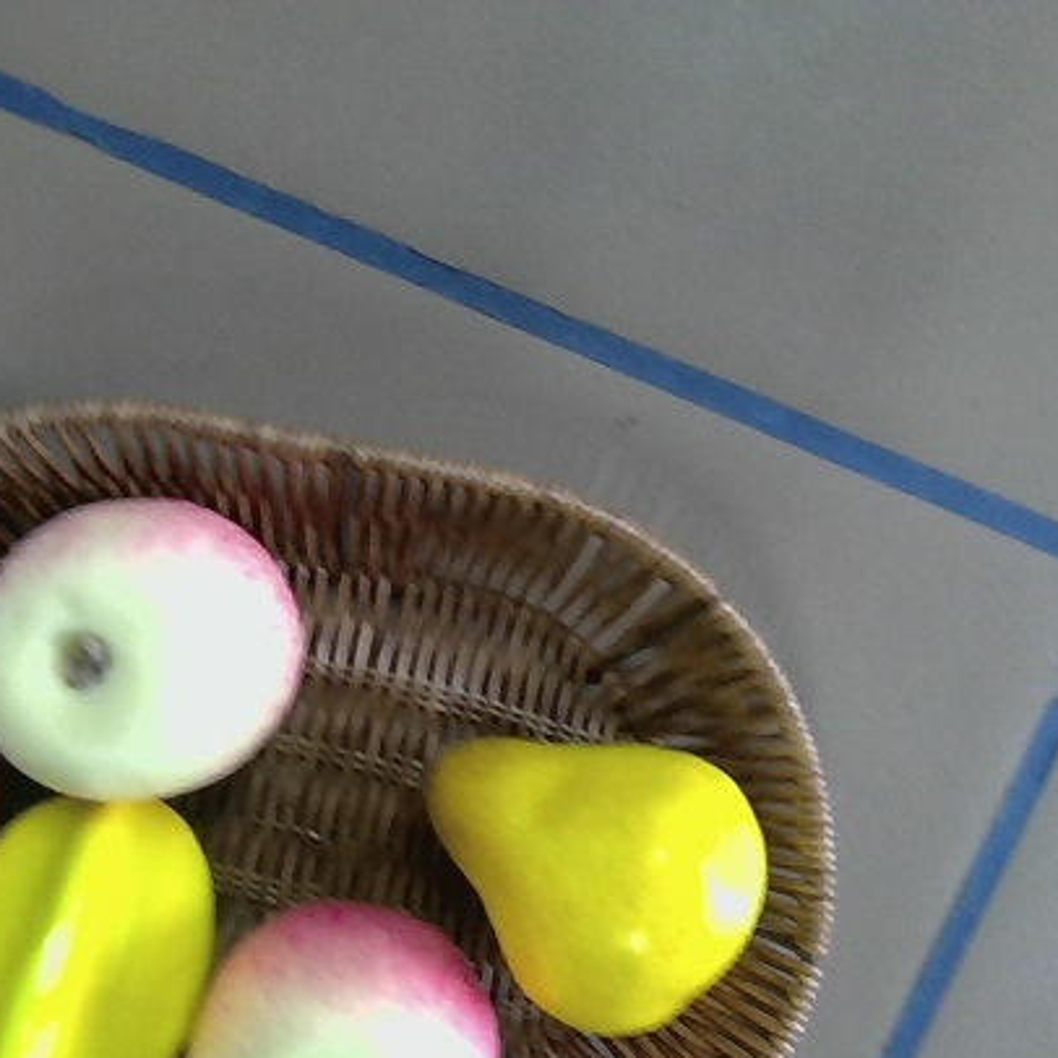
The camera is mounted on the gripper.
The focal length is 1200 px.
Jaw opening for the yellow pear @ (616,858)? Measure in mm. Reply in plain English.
The yellow pear @ (616,858) is approximately 69 mm in width.
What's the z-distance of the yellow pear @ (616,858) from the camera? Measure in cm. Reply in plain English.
Looking through the camera, the yellow pear @ (616,858) is about 27.7 cm away.
